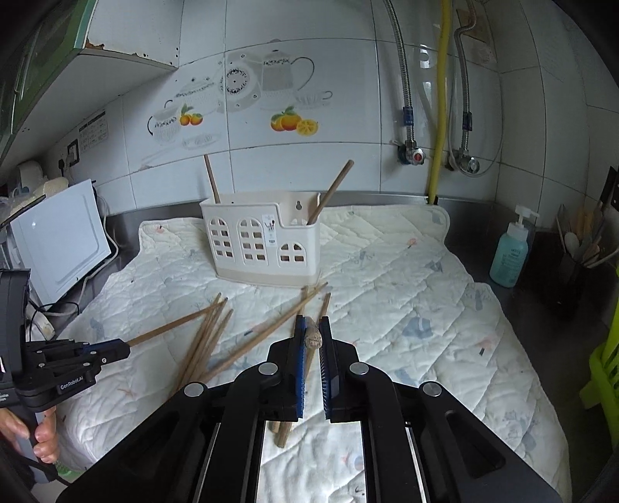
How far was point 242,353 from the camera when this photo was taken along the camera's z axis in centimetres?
27.0

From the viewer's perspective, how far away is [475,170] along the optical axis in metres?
0.370

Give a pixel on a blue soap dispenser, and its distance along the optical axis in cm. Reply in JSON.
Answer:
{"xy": [510, 251], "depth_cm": 33.2}

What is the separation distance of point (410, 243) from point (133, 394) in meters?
0.575

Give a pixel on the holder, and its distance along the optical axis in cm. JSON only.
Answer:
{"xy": [266, 240], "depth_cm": 35.8}

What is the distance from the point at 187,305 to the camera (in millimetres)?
353

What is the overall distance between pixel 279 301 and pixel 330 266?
0.130 meters

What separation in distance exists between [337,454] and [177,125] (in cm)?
66.9

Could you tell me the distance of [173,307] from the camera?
1.143 ft

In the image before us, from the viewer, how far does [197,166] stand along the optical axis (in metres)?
0.495

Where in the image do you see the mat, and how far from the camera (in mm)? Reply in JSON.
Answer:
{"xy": [406, 310], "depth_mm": 324}

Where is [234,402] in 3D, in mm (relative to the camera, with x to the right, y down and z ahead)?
(-23, 42, 61)

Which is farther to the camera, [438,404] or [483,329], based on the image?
[483,329]

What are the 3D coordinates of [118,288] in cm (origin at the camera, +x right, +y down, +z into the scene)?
(-41.3, 5.5, 39.4)

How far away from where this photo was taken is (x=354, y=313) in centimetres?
32.9

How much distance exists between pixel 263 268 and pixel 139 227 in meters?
0.468

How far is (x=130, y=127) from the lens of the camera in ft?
1.419

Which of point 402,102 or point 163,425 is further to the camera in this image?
point 402,102

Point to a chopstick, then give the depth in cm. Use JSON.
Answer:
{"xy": [174, 323], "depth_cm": 31.5}

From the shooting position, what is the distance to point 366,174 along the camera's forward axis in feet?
1.592
